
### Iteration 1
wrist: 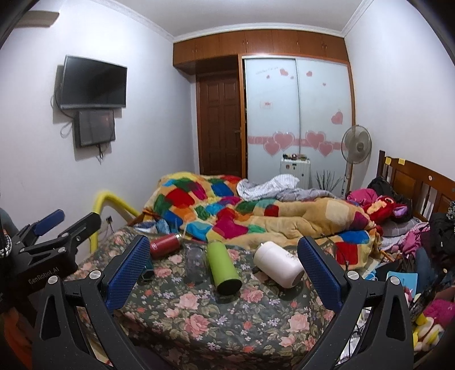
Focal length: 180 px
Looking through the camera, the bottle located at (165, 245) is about 53.8 centimeters away.
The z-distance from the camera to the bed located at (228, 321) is 31.8 centimeters.
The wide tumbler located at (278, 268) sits 38.7 centimeters from the camera.

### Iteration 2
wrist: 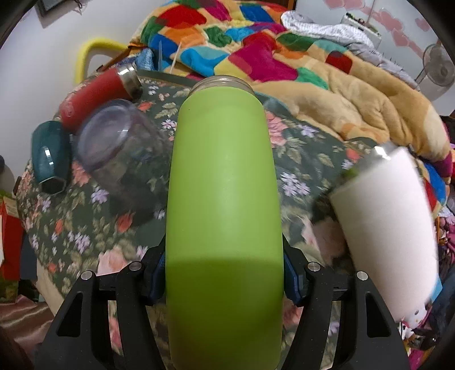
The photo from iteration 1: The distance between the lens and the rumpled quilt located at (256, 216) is 91.6 centimeters.

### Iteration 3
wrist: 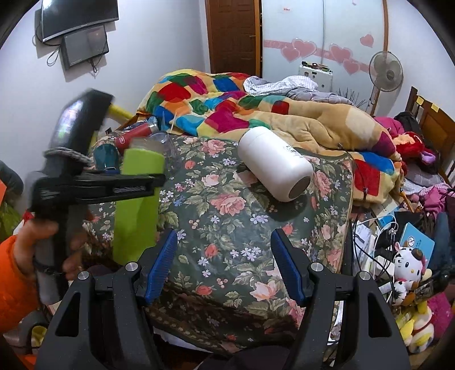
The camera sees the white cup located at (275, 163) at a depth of 26.1 centimeters.
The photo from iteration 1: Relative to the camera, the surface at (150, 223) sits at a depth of 95.4 centimeters.
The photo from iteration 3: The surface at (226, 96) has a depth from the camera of 83.9 centimeters.
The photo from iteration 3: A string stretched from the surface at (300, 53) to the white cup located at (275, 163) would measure 202.9 centimeters.
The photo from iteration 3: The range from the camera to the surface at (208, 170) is 36.8 centimeters.
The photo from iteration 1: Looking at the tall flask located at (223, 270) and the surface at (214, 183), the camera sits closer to the tall flask located at (223, 270).
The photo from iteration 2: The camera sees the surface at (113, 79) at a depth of 16.3 centimeters.
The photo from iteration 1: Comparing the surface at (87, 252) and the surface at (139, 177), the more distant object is the surface at (139, 177).
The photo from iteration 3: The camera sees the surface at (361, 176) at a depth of 42.8 centimeters.
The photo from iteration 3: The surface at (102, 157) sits 35.5 centimeters from the camera.
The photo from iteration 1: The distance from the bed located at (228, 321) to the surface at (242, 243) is 41.5 centimeters.
